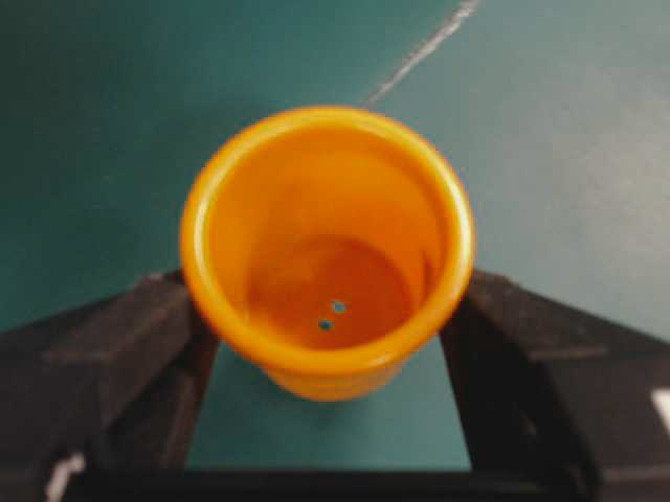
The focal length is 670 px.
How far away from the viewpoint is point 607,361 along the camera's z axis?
0.093m

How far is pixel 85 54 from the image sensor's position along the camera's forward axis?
229 mm

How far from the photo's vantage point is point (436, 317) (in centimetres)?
11.2

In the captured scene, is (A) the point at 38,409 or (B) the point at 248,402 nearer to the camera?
(A) the point at 38,409

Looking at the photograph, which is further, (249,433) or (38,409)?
(249,433)

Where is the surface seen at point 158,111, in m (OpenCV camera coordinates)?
(-0.054, -0.044, 0.218)

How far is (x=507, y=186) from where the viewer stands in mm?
202

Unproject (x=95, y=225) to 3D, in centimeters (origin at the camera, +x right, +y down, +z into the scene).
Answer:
(-6.8, -0.6, 20.0)

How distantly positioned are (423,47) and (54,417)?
0.585 feet

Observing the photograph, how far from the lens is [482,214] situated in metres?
0.199

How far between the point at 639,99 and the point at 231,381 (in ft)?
0.513

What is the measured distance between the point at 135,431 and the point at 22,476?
0.043 meters

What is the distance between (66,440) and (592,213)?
0.162 meters

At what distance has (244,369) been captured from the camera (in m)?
0.181

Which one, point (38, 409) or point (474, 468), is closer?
point (38, 409)

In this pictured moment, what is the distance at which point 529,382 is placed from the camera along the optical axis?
96 mm

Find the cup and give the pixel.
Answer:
[328,247]

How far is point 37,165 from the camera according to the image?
210mm
